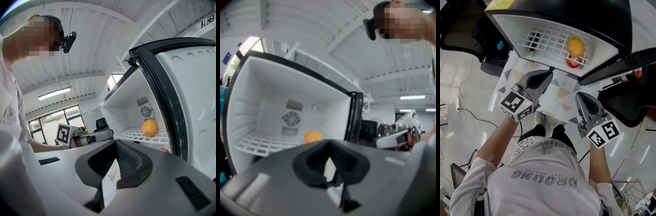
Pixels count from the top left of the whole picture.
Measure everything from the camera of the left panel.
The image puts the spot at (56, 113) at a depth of 3.3 m.
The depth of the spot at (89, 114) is 3.4 m.
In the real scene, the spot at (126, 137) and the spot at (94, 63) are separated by 2.3 m, point to point.
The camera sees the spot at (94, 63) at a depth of 1.8 m.
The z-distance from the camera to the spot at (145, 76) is 0.1 m.
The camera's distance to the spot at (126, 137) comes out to 0.3 m.
